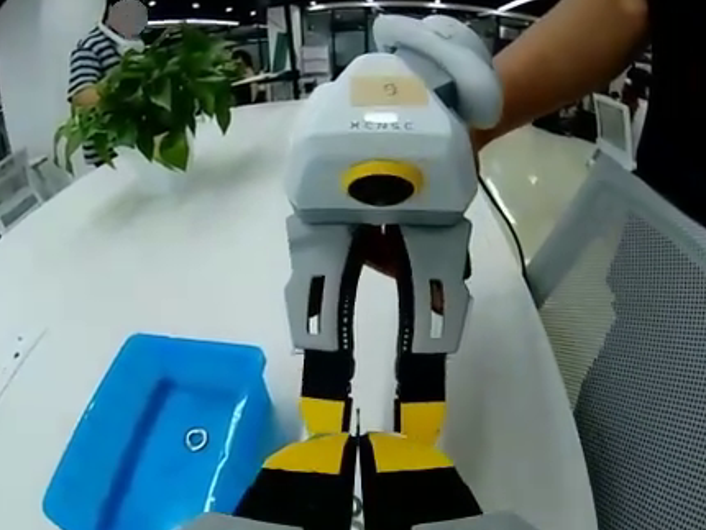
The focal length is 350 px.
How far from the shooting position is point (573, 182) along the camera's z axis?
113.30 inches

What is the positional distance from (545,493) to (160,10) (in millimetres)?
5813

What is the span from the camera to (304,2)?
461.7 centimetres

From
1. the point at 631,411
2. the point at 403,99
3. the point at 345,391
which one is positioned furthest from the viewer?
the point at 631,411

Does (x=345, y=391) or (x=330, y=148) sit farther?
(x=345, y=391)

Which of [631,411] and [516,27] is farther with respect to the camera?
[516,27]

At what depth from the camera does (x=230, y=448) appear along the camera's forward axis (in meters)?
0.17

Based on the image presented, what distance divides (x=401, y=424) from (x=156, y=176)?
695 millimetres

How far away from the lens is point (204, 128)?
4.029 feet

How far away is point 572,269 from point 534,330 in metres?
0.09

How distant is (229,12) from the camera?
13.222 feet

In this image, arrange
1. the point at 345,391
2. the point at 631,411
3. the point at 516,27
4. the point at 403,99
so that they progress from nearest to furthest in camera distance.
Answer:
the point at 403,99 → the point at 345,391 → the point at 631,411 → the point at 516,27

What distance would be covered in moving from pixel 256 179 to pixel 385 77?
0.59 meters

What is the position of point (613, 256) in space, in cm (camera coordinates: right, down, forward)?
(25.2, -1.0, 26.7)

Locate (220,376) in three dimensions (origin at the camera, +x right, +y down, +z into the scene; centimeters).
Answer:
(-10.1, 8.4, 24.1)

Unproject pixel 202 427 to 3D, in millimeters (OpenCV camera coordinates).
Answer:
(-114, 121, 223)

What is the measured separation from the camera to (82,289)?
37.4cm

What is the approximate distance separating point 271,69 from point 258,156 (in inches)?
51.98

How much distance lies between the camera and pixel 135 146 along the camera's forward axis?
19.06 inches

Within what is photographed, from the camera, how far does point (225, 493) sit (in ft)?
0.49

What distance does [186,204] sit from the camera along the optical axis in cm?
57.8

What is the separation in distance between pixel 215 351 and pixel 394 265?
0.14 m
